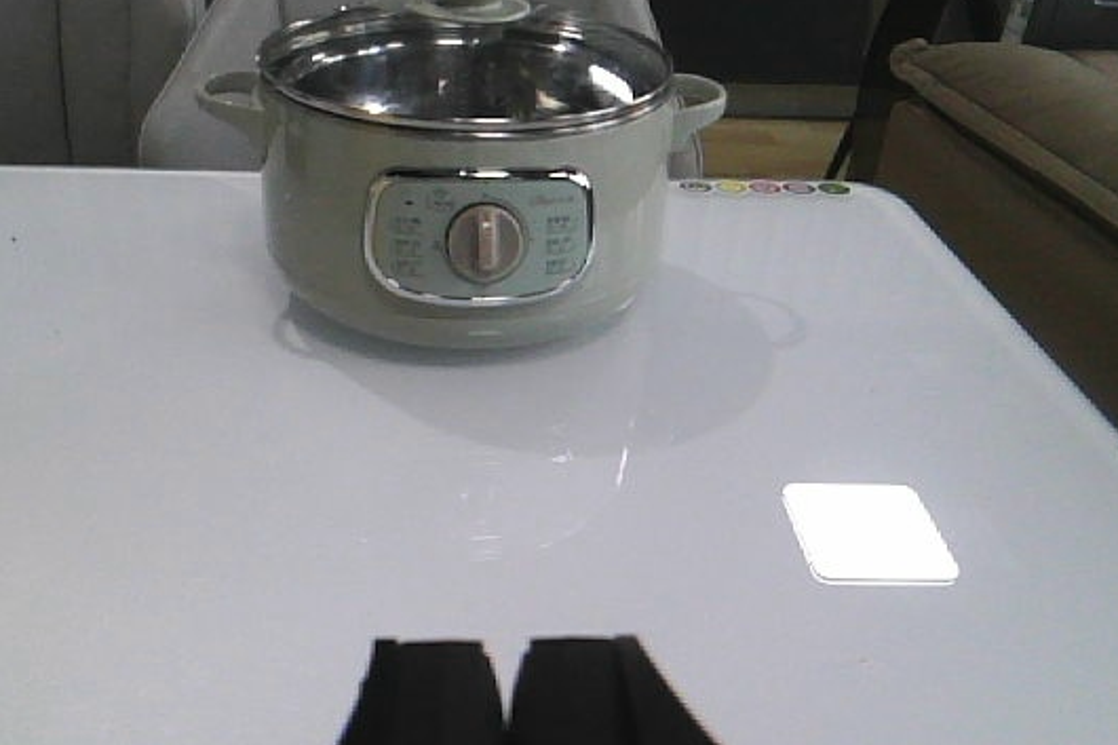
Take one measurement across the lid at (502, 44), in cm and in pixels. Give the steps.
Real size ~ 23.0 cm
Opposite edges: (264, 44), (654, 44)
Size in the image = 654 - 264 = 390 px
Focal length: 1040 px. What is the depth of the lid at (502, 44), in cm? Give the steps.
Distance = focal length * real size / size in the image = 1040 * 23.0 / 390 = 61.3 cm
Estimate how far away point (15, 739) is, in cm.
37.7
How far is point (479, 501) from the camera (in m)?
0.495
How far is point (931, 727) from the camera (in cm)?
39.2
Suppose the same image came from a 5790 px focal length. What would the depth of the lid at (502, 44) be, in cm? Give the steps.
Distance = focal length * real size / size in the image = 5790 * 23.0 / 390 = 341.5 cm
